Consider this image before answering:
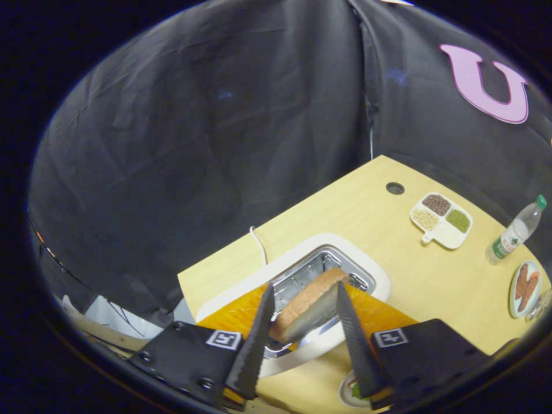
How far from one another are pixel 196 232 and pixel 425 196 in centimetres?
74.9

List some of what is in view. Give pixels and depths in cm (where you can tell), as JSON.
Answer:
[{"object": "clear bottle", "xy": [514, 230]}, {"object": "white cord", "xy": [259, 244]}, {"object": "white divided tray", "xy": [441, 219], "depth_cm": 30.5}, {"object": "bench", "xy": [425, 281], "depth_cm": 24.3}, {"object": "toaster", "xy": [339, 261], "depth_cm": 18.5}, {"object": "plate", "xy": [348, 393]}]

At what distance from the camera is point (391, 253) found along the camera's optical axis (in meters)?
0.312

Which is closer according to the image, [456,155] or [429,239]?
[429,239]

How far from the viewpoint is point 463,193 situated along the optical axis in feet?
1.315

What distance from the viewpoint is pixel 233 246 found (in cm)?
42.2

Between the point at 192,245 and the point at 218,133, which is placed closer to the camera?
the point at 218,133

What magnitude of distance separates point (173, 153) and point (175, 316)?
3.522ft

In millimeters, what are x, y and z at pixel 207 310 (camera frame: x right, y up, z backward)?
(-76, -119, -157)

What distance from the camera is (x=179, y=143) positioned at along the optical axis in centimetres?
46.0

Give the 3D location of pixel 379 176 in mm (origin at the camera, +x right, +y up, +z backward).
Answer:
(300, 109, -490)

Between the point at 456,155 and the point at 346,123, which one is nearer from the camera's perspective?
the point at 456,155

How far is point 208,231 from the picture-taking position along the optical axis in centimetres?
68.2

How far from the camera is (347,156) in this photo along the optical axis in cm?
65.2

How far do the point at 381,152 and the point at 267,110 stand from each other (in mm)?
449

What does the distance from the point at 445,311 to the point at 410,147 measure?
601 millimetres

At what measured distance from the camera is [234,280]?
352 millimetres

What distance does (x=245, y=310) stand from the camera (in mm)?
98
